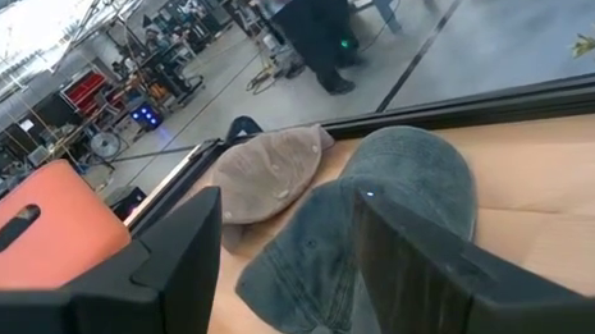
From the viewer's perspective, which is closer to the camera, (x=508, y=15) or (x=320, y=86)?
(x=508, y=15)

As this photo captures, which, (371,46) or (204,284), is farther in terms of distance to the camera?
(371,46)

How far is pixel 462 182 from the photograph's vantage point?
0.340 metres

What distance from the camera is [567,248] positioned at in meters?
0.272

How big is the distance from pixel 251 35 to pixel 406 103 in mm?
2503

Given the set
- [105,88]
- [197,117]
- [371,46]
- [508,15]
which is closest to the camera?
[508,15]

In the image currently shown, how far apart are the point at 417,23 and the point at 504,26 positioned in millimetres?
917

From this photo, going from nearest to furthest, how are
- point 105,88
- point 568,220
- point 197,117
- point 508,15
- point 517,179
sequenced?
point 568,220
point 517,179
point 508,15
point 105,88
point 197,117

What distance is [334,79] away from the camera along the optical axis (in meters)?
3.406

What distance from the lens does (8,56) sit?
11.949ft

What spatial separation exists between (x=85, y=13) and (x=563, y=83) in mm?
4441

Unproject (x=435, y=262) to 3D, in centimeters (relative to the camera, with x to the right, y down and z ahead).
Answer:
(2.3, 1.6, 7.3)

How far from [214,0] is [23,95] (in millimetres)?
2147

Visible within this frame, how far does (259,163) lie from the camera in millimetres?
556

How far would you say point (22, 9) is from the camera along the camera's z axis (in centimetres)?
360.8

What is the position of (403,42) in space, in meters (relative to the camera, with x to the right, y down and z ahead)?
(0.766, -0.909, 3.091)

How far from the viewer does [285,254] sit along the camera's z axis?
33.6 cm

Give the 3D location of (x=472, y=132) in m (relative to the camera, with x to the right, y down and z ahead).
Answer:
(0.162, -0.033, 0.408)

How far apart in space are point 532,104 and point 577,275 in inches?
6.60

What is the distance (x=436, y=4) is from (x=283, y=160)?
10.382 feet

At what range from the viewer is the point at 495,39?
2330 millimetres

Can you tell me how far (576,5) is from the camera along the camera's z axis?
2111mm
